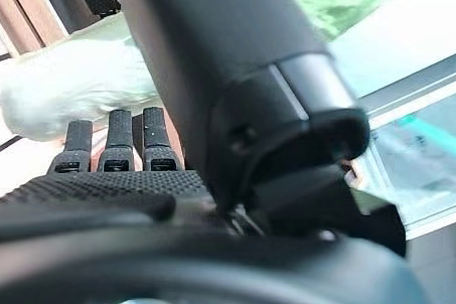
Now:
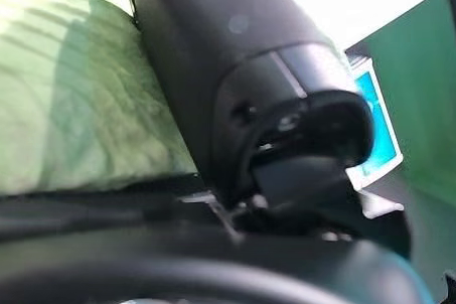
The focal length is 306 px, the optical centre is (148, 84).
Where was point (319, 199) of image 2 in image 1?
on the gripper
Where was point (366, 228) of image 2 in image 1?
on the gripper
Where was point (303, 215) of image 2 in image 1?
on the gripper
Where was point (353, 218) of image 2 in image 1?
on the gripper
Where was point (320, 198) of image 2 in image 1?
on the gripper
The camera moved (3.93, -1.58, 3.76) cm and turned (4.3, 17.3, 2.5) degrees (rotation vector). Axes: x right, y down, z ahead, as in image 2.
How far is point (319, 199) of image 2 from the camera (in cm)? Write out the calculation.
Same point in image 1: it moves with the camera, so can't triangulate
Estimated depth: about 5.5 cm
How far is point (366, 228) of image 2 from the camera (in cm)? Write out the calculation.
Same point in image 1: it moves with the camera, so can't triangulate
Estimated depth: about 5.4 cm
